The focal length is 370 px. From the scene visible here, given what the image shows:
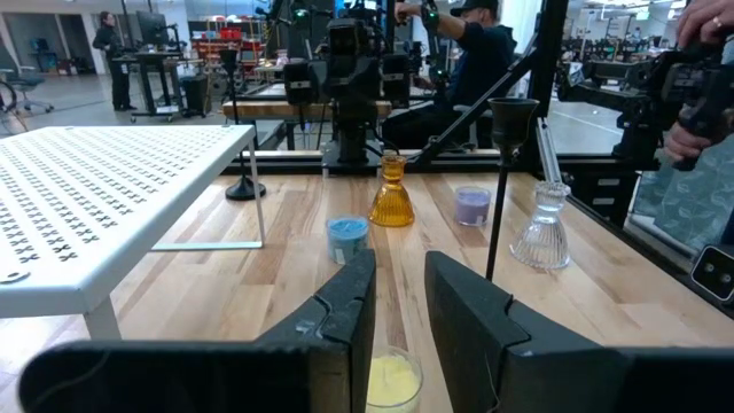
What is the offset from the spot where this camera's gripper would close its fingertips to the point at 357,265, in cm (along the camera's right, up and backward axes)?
(-1.3, 0.5, 1.5)

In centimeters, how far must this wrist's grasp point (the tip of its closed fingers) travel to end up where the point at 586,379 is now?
7.2

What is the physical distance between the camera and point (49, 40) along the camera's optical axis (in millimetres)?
3573

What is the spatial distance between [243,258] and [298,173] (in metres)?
0.318

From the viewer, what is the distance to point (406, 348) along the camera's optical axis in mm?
316

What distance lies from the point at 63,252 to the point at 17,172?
0.489 feet

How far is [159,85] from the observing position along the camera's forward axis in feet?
11.111

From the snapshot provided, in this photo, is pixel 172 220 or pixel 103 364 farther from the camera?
pixel 172 220

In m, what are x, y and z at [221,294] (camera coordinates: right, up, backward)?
(-0.151, -0.086, -0.377)

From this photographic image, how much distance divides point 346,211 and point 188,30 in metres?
3.652

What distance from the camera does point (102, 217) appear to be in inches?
7.73

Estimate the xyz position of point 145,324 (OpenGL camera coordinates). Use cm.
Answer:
(-20.5, -10.5, -33.6)

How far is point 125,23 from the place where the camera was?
3.306 meters

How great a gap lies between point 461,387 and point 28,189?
27.8 cm

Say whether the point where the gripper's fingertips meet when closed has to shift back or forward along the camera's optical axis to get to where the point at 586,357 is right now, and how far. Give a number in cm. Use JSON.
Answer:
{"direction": "back", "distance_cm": 7.1}

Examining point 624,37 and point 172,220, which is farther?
point 624,37

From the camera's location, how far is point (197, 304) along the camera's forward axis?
0.362 meters

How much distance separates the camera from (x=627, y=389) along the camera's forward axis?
35 mm

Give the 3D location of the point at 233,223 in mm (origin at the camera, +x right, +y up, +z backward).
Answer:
(-196, -19, -533)

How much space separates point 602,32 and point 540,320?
3.741 metres

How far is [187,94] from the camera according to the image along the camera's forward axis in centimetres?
321.6

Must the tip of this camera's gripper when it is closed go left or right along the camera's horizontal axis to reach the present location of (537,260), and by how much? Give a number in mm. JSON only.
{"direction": "right", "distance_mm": 188}

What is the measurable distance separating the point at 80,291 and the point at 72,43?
4.794 metres

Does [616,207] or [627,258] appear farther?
[616,207]

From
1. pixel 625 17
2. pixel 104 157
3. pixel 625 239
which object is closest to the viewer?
pixel 104 157

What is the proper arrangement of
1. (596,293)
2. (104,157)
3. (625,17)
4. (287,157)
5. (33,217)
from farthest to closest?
(625,17) > (287,157) > (596,293) > (104,157) > (33,217)

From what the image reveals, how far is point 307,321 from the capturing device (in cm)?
6.5
